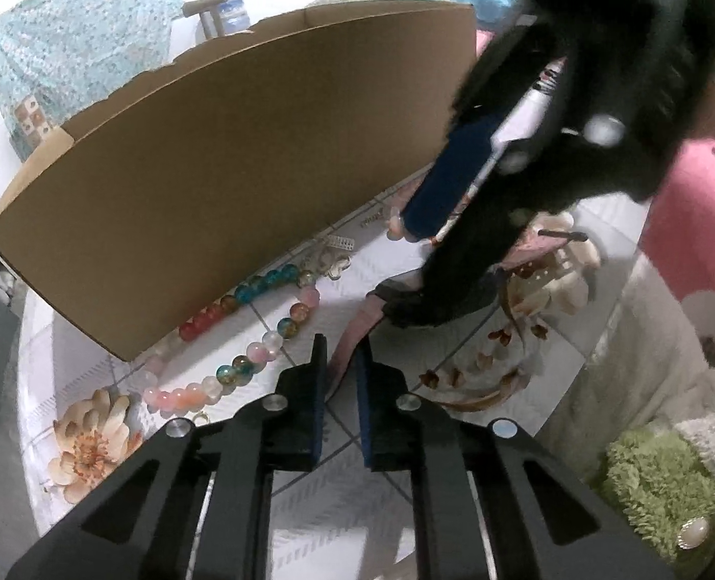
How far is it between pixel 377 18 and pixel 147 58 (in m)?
2.038

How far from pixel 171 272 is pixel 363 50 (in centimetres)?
14.2

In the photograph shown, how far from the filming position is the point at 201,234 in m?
0.131

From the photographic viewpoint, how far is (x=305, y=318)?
0.486ft

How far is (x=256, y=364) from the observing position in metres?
0.138

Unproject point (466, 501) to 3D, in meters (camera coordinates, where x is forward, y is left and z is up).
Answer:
(0.048, -0.021, -0.041)

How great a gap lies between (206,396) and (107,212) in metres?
0.093

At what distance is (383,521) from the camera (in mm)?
94

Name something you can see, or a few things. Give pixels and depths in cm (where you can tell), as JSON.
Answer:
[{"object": "multicoloured bead necklace", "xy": [256, 353]}, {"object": "open cardboard box", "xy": [216, 167], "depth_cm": 11.5}, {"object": "green fuzzy cloth", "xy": [661, 483]}]

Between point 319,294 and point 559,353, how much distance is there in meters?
0.121

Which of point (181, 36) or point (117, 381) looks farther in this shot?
point (181, 36)

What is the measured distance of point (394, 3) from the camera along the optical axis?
168 mm

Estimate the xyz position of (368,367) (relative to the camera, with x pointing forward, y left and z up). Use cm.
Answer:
(10.1, -0.4, -2.6)

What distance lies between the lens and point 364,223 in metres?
0.181

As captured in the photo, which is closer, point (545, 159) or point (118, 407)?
point (545, 159)

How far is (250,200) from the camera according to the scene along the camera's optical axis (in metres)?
0.137

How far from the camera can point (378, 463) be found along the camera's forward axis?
0.068 m

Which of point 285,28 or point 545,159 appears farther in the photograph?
point 285,28
